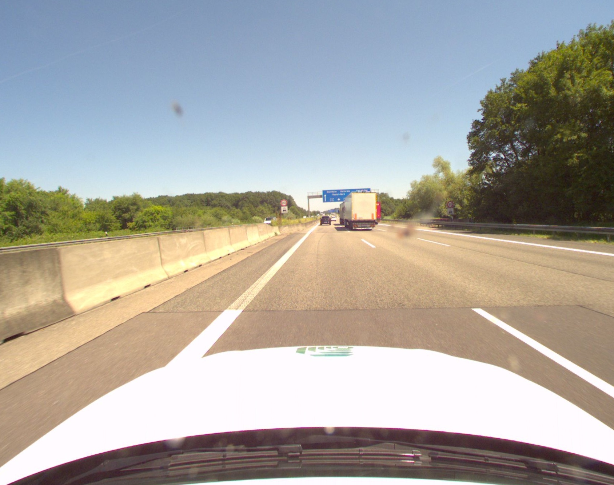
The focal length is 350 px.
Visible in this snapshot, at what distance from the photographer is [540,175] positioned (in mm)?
25627

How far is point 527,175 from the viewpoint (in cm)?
2749

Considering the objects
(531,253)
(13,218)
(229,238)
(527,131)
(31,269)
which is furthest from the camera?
(13,218)

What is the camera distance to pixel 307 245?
63.2 feet

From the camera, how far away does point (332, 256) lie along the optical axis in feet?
45.0

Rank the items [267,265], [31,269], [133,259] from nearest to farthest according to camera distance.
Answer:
1. [31,269]
2. [133,259]
3. [267,265]

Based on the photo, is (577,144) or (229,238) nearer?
(229,238)

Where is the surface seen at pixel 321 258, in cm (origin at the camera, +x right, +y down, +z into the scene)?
(58, 56, 1311)

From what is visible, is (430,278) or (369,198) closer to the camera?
(430,278)

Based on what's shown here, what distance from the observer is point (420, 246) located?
17141mm

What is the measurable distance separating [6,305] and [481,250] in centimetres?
1490

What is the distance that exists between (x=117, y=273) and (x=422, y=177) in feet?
211

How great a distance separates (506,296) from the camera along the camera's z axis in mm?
6454

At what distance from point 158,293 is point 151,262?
1.68 metres

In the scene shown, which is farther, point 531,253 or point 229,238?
point 229,238

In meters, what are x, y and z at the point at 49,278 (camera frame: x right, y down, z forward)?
(-4.10, 0.55, 5.89)

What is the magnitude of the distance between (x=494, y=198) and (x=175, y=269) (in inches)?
1361

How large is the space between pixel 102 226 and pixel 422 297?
2006 inches

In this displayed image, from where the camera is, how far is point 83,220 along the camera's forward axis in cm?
4707

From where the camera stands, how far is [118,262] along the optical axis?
7.80 metres

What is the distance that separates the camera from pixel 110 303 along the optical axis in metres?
6.94

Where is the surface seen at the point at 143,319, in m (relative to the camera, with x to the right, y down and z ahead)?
(-2.48, 1.14, 5.62)

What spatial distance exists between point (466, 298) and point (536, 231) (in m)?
23.0
